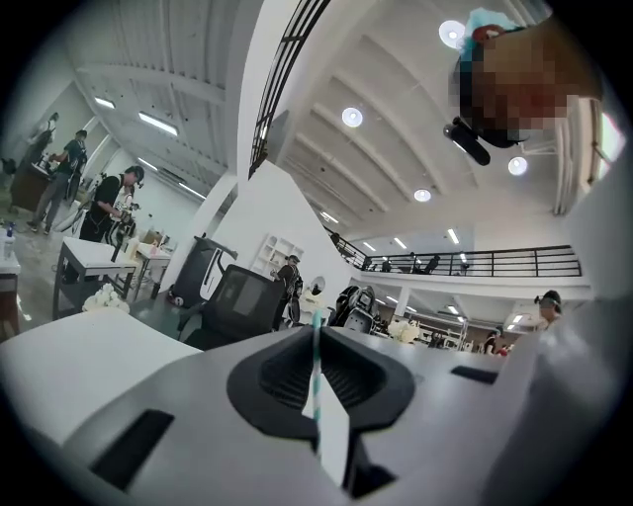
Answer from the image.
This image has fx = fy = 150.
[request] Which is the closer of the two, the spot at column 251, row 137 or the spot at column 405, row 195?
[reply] spot at column 251, row 137
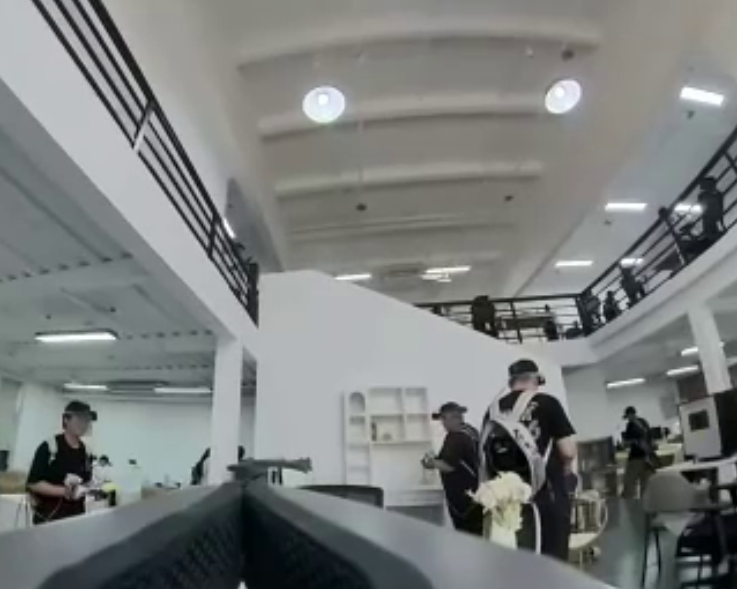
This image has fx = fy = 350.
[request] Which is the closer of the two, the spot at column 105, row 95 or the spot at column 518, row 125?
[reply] spot at column 105, row 95
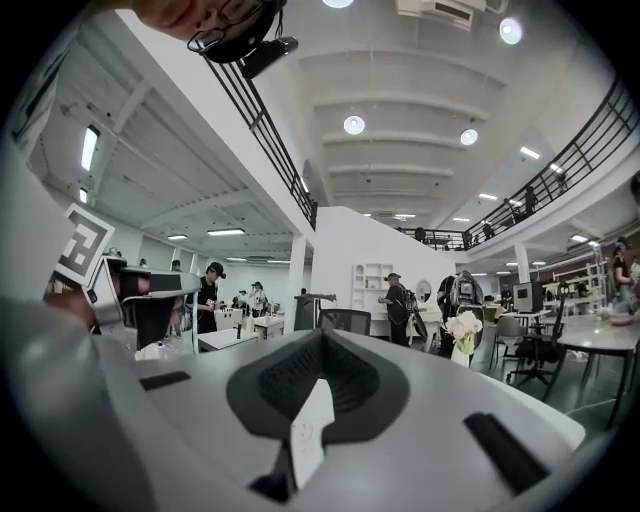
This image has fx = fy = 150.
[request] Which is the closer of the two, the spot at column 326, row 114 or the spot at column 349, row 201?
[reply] spot at column 326, row 114
